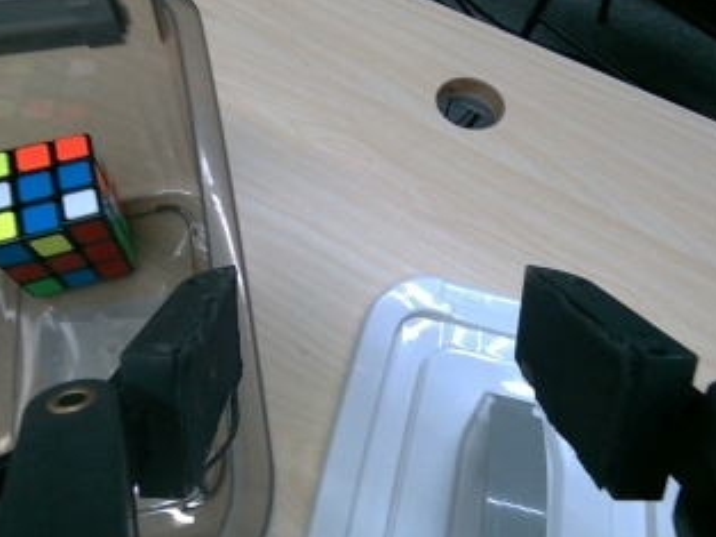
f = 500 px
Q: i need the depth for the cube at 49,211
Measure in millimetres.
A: Roughly 225mm.
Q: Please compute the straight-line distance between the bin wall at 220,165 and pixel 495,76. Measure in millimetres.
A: Roughly 278mm.
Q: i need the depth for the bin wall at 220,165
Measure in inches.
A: Roughly 6.4in.
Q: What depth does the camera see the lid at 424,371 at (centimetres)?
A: Roughly 26.9cm.
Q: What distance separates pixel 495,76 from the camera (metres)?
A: Roughly 0.372m.
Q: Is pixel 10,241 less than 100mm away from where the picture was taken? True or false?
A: False.
